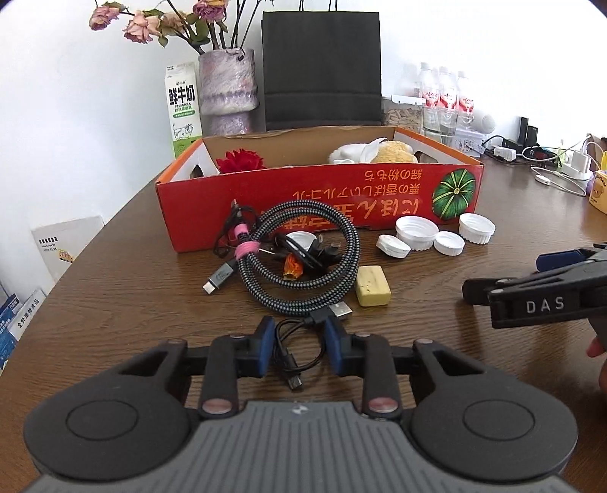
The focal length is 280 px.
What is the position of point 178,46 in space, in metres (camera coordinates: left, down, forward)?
(0.308, -0.520, 0.520)

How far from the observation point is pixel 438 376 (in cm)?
6.9

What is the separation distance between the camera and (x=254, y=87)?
0.533 m

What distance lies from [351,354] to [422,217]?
7.92 inches

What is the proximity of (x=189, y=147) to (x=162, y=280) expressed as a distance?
19.6cm

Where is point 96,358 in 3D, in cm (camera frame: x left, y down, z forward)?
(14.1, 7.2, 14.8)

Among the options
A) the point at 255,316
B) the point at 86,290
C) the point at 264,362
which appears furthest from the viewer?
the point at 86,290

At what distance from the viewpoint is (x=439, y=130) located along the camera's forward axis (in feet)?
1.758

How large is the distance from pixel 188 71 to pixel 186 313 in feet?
1.862

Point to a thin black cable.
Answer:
(289, 359)

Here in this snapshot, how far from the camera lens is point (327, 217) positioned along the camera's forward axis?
21.3 centimetres

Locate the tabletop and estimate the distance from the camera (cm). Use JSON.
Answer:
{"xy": [133, 304], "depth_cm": 19.5}

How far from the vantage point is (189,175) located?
295 mm

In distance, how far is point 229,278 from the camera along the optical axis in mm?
218

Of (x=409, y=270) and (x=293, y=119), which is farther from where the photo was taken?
(x=293, y=119)

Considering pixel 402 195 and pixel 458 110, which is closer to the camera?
pixel 402 195

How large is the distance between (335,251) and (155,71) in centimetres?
70.9

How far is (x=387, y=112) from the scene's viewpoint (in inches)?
21.89

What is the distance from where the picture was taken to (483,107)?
61.9cm
